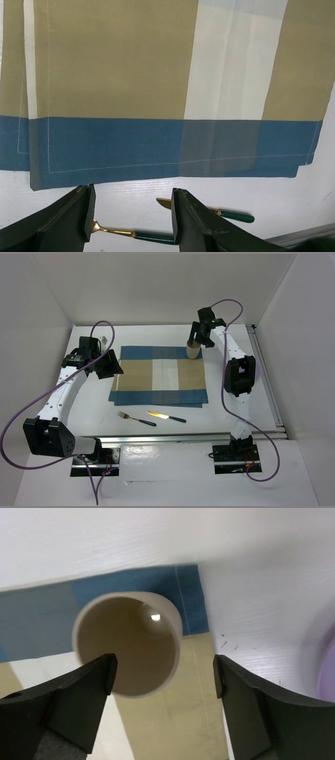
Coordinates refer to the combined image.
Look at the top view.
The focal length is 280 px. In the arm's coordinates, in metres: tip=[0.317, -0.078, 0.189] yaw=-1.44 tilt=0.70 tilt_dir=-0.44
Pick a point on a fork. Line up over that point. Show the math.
Fork: at (128, 233)
Going straight down, the gripper lands at: (72, 133)
Offset right in the image ≈ 0.068 m
Offset up in the image ≈ -0.146 m
Image right, in the arm's axes = (cos(yaw), sin(yaw)) = (cos(-1.44), sin(-1.44)) = (0.130, -0.991)
Image up, in the arm's axes = (-sin(yaw), cos(yaw)) = (0.991, 0.130)
Move = offset right * image right + offset up * image up = 0.068 * (0.130, -0.991) + (-0.146) * (0.991, 0.130) = (-0.136, -0.086) m
Target = tip + move = (0.317, -0.078) + (-0.136, -0.086) = (0.181, -0.164) m
Distance to move = sqrt((-0.136)^2 + (-0.086)^2) = 0.161 m
Lined up to begin with (within 0.02 m)? 0.161 >= 0.02, so no
